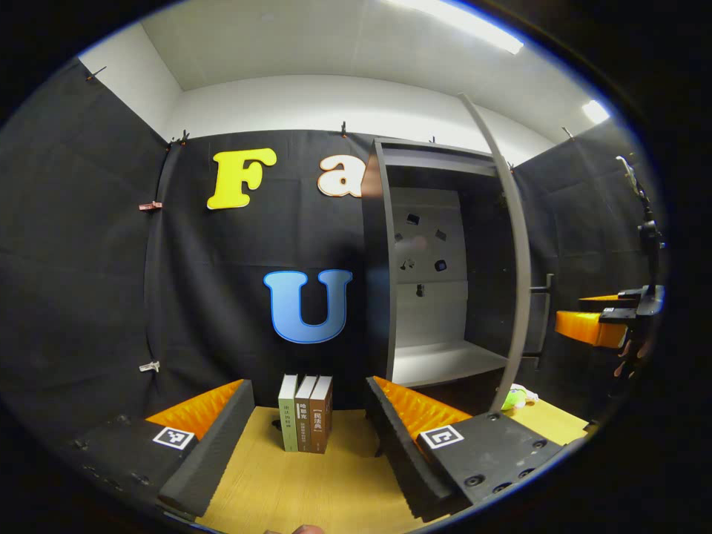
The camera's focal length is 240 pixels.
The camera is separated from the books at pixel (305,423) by 49.1 cm.
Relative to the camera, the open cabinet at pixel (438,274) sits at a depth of 81.2 cm.
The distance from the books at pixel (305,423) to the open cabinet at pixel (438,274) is 68.0 cm.
